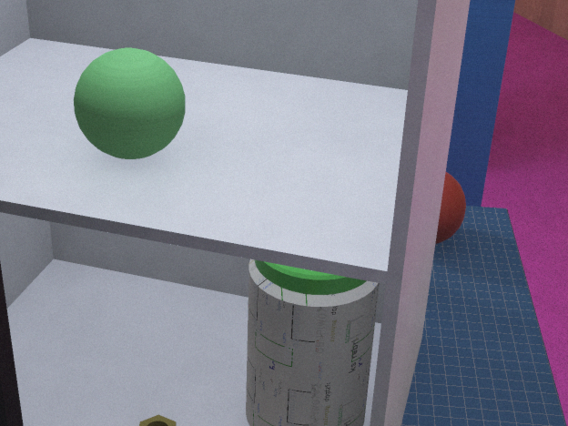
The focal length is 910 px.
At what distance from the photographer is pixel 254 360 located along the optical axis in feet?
2.040

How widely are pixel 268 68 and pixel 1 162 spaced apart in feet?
0.754

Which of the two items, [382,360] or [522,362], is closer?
[382,360]

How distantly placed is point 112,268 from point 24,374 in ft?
0.505

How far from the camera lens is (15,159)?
1.813 ft

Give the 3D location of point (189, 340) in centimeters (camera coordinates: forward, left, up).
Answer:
(74.9, 7.8, -10.5)

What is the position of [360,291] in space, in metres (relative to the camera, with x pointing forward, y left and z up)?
(0.583, -0.049, -0.050)

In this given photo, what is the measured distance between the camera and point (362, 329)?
598mm

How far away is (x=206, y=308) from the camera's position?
2.590ft

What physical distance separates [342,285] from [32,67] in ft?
0.971

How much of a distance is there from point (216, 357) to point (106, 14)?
0.285 meters

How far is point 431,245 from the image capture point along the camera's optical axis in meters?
0.669

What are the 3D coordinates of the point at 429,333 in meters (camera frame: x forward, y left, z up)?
(0.783, -0.125, -0.104)

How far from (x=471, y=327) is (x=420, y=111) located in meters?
0.418

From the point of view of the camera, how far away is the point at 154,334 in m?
0.755

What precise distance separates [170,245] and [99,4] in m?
0.218

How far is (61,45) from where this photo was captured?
0.725 meters

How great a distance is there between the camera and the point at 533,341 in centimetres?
77.9

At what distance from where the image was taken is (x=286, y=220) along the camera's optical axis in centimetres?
50.2
